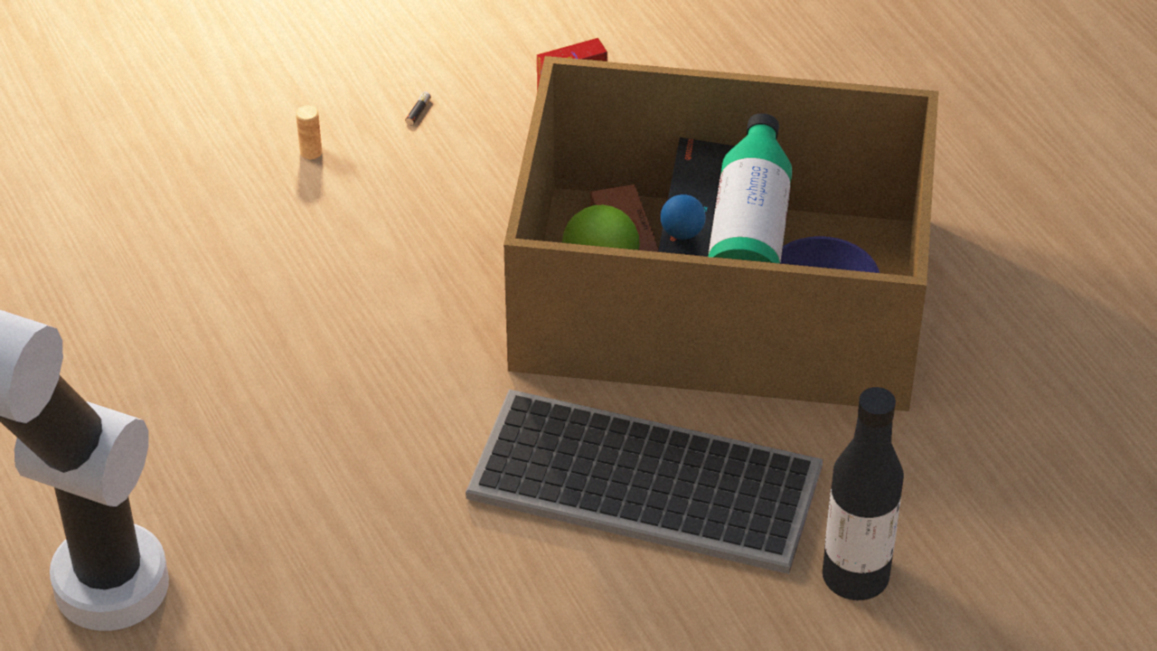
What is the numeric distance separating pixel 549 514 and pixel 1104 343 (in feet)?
1.88

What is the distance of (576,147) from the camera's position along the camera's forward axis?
259.7 cm

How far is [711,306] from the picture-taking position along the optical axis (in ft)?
7.78

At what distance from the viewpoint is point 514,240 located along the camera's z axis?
7.724 ft

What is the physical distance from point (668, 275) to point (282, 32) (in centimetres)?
66.8

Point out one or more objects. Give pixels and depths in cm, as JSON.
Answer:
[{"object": "bottle", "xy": [864, 504], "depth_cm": 219.2}, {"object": "ball", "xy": [682, 217], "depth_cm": 241.0}]

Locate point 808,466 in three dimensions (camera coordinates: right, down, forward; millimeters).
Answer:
(209, 128, 2372)

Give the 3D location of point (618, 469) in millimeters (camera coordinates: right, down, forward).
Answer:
(37, 131, 2370)

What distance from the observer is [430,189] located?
8.678ft

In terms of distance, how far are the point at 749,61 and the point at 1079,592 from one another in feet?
2.47

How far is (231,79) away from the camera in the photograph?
2760 mm

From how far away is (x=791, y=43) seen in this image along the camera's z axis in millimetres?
2798

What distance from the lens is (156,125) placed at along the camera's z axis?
8.896ft

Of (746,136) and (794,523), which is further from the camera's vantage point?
(746,136)

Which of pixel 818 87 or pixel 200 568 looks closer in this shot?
pixel 200 568

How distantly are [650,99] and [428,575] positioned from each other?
53.6cm

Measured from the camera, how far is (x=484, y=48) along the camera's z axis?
2.79 meters

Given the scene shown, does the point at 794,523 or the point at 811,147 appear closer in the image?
the point at 794,523
